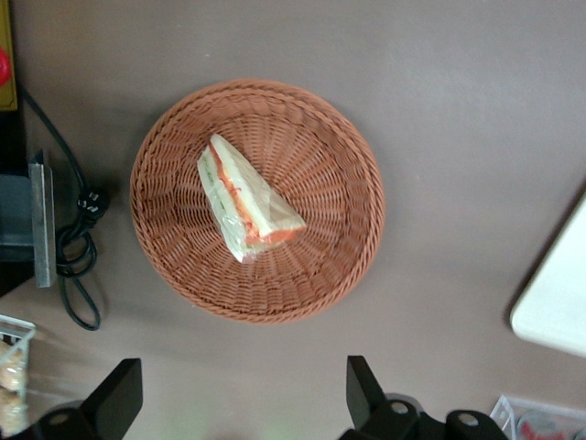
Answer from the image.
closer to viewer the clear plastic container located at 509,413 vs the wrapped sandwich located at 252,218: the wrapped sandwich
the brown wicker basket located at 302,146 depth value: 42cm
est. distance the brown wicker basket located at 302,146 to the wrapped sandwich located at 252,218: 13cm
